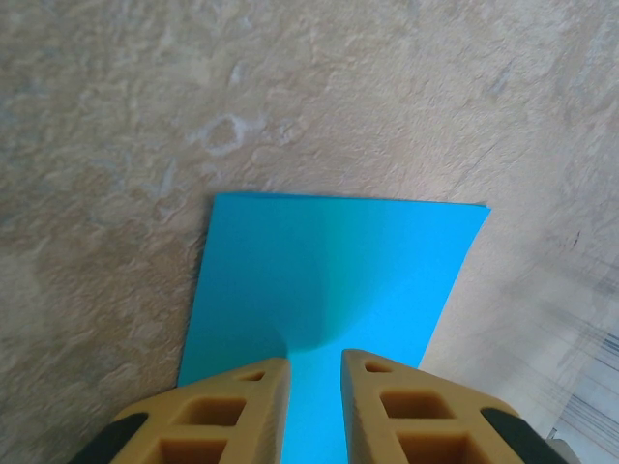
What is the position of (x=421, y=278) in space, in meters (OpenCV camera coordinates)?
(0.035, 0.015, 0.115)

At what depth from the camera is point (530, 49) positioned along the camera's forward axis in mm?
102

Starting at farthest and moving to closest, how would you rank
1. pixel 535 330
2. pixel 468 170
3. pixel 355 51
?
pixel 535 330, pixel 468 170, pixel 355 51

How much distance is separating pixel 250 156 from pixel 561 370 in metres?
0.439

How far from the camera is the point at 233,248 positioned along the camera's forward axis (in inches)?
2.68

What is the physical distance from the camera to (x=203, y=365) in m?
0.076

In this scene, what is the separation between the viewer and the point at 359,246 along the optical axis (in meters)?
0.090

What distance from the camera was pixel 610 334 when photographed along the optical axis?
0.511m

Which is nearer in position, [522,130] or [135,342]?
[135,342]

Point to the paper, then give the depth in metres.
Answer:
(328,270), 0.087 metres

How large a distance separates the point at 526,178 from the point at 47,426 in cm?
15.1

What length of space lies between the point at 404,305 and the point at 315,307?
1.52 inches

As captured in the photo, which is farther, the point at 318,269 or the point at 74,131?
the point at 318,269

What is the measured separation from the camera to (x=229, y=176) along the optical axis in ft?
0.204

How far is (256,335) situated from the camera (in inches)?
3.21

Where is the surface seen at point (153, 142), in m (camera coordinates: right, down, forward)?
(-0.021, -0.012, 0.053)

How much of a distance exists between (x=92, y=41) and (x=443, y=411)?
0.076 m

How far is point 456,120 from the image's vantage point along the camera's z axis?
9.4cm
